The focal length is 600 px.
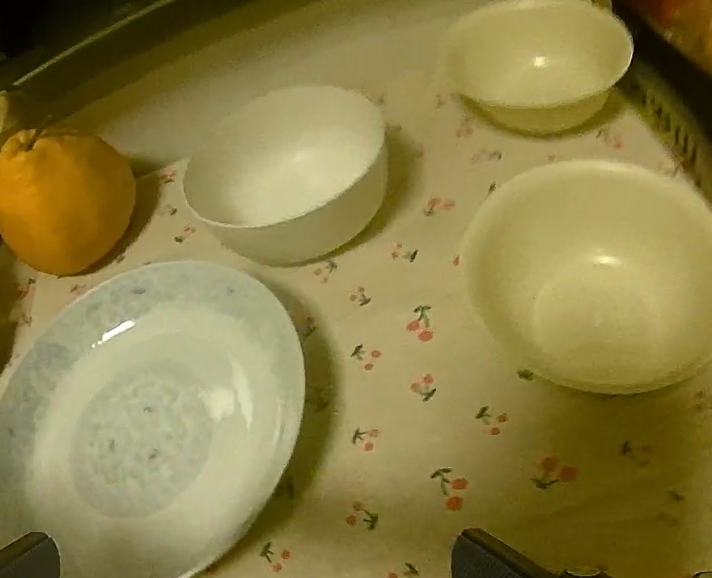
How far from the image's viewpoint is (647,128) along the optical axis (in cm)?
31.4

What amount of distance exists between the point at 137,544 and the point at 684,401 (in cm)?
23.7

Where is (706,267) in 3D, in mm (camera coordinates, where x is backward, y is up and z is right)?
(-215, 14, 142)

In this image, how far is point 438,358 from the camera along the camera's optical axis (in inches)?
10.16

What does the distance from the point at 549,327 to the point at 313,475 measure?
4.68 inches

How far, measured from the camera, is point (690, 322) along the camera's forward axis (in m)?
0.218

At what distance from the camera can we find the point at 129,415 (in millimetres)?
274

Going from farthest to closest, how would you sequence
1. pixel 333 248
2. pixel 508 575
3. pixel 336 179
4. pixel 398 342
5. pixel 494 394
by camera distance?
pixel 336 179 → pixel 333 248 → pixel 398 342 → pixel 494 394 → pixel 508 575

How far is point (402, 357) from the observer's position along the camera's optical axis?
0.262 m

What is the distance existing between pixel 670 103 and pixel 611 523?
1.675 feet

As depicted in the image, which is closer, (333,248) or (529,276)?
(529,276)

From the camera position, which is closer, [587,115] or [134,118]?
[587,115]

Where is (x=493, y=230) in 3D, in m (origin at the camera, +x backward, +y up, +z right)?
(-0.246, 0.025, 0.057)

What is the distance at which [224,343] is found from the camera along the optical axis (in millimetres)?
281

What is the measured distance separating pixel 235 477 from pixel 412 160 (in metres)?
0.202

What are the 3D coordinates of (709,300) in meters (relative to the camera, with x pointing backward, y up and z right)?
(-0.208, 0.002, 0.139)

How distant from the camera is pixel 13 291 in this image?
0.360 meters

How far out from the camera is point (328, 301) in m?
0.292

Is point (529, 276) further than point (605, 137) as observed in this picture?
No

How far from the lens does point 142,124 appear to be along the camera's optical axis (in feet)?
1.298

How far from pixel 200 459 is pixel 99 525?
5.7 cm

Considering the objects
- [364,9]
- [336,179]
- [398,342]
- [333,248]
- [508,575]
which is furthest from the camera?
[364,9]

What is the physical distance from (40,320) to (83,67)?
6.83 inches
